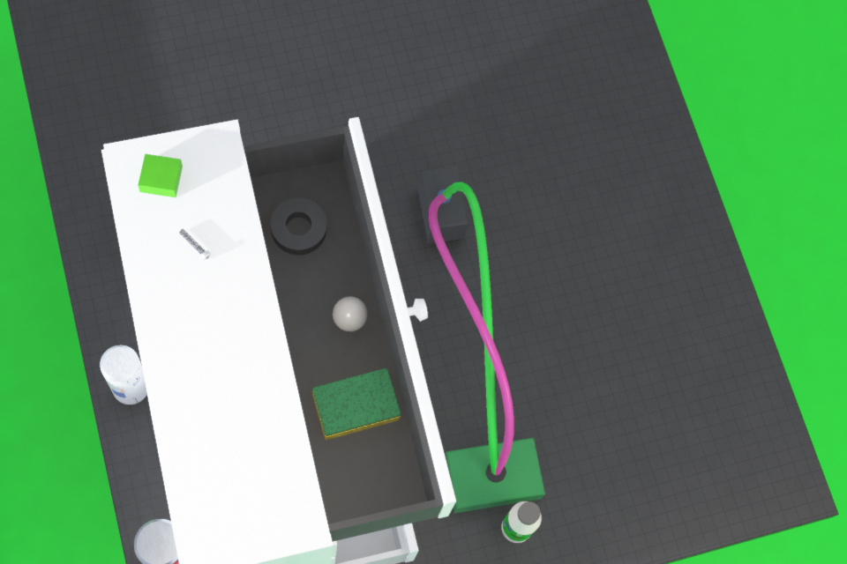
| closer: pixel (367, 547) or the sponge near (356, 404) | The sponge near (356, 404) |
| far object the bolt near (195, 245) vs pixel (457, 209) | Pixel (457, 209) |
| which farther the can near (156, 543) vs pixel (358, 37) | Pixel (358, 37) |
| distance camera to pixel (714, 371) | 7.0 feet |
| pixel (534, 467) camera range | 6.6 feet |
